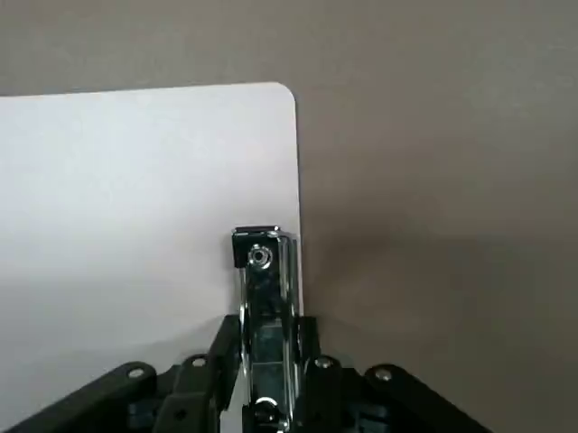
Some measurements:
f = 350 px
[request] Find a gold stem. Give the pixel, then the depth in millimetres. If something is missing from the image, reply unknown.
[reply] unknown
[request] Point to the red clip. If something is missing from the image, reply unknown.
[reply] unknown
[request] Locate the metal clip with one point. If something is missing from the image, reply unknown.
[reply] column 266, row 292
